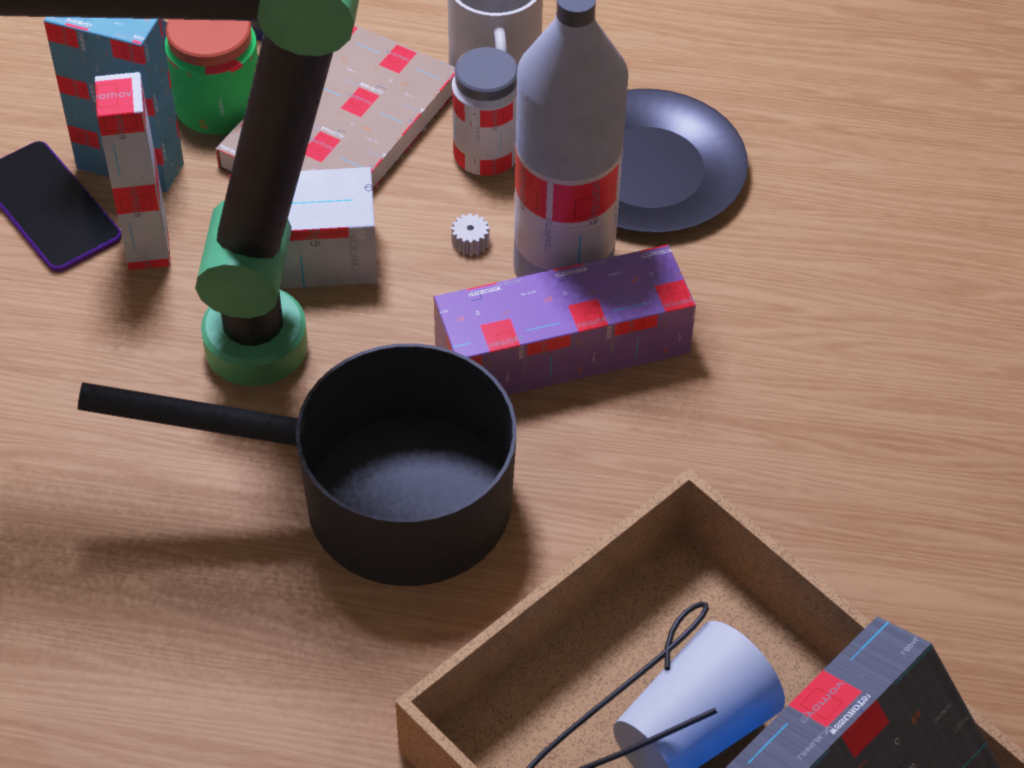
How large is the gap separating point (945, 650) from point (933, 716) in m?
0.246

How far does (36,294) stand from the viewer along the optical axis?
5.937 ft

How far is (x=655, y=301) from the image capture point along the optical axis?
1.728 metres

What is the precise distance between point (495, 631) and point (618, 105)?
42.8 cm

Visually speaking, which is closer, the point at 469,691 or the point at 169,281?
the point at 469,691

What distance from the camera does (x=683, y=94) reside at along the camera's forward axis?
1944 millimetres

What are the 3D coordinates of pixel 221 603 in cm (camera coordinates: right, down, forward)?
(-22.6, 17.0, 162.4)

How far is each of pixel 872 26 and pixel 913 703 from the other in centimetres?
87.3

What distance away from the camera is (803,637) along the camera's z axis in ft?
5.279

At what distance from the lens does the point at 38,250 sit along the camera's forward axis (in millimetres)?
1830

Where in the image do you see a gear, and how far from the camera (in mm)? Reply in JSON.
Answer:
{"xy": [470, 234], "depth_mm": 1832}

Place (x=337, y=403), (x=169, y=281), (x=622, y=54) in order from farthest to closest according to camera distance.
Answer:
(x=622, y=54) → (x=169, y=281) → (x=337, y=403)

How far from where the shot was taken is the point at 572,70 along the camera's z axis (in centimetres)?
161.1

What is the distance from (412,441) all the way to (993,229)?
22.25 inches

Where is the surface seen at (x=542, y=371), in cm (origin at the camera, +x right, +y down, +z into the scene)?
(2.5, -1.0, 173.6)

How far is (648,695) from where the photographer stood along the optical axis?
59.14 inches

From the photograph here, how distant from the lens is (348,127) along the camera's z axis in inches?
74.76

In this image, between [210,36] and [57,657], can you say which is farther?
[210,36]
